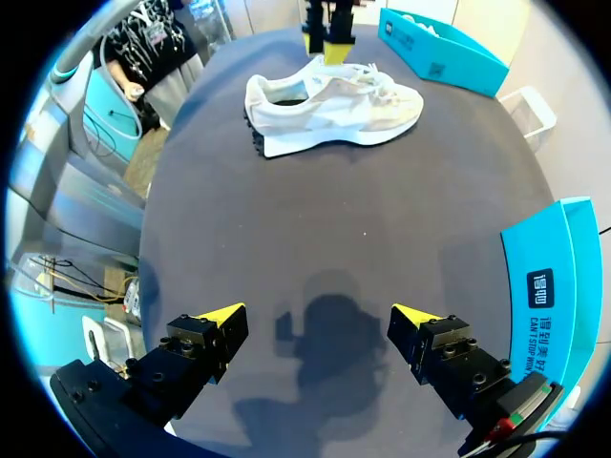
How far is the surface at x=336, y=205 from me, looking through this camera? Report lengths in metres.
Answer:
0.264 m
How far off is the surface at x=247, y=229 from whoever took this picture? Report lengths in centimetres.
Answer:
26.3 cm
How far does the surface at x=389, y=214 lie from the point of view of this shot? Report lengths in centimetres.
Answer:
25.6 cm
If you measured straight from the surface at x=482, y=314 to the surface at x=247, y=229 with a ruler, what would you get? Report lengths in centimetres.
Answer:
36.6 cm
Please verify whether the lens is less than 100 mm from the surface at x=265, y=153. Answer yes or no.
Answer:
no
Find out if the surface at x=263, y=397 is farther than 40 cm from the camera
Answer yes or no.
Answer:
no
